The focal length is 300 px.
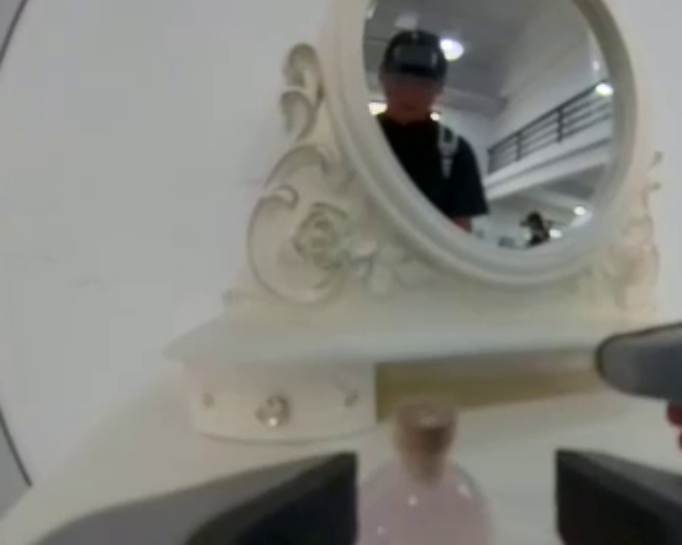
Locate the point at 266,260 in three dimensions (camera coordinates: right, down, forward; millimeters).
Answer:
(-83, -13, 349)

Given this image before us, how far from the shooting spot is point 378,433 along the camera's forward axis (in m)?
0.256

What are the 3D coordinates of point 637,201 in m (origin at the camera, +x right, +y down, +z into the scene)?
(0.465, -0.140, 0.322)

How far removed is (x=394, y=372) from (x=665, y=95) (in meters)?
0.749

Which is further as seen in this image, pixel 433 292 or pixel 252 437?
pixel 433 292

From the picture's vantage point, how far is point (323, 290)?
1.160 feet

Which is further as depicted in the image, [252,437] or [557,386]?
[557,386]

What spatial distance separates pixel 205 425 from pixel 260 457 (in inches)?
2.29

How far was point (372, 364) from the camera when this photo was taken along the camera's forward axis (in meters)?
0.253

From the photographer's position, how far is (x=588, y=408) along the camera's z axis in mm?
243

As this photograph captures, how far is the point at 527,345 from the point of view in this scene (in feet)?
0.806

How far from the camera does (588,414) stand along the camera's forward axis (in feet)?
0.763

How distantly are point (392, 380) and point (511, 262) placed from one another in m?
0.217

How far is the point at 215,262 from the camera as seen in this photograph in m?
0.372

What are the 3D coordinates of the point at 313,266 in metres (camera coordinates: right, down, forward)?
(-0.031, -0.007, 0.348)

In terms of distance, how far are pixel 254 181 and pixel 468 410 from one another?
35.5 centimetres

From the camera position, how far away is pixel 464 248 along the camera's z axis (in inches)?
13.14

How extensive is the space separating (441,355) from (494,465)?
4.30 inches

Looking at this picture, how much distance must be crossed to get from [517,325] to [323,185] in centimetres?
29.4

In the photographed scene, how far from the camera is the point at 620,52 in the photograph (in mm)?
312

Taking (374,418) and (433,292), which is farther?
(433,292)
